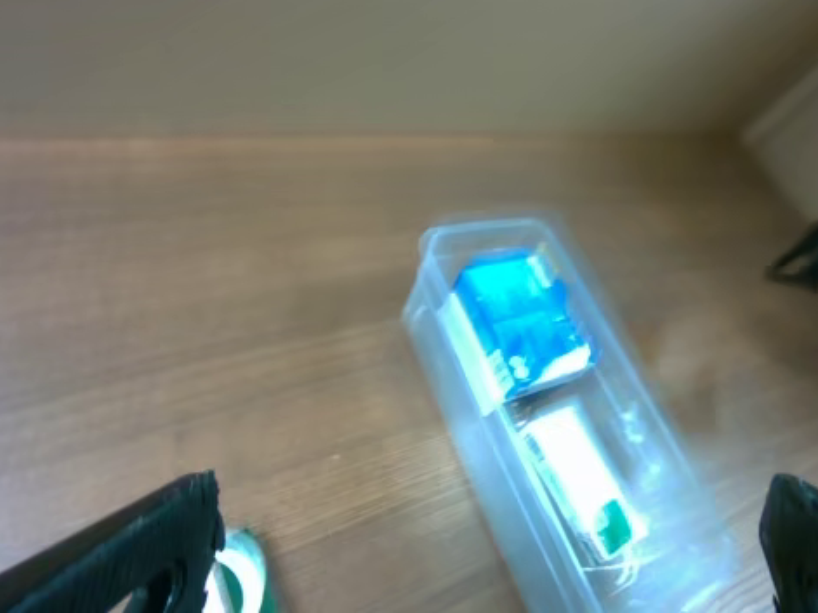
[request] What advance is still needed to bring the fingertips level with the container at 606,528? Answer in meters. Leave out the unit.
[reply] 0.243
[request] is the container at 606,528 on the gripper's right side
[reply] Yes.
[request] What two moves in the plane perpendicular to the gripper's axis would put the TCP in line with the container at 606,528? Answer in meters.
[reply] 0.086 to the right and 0.276 down
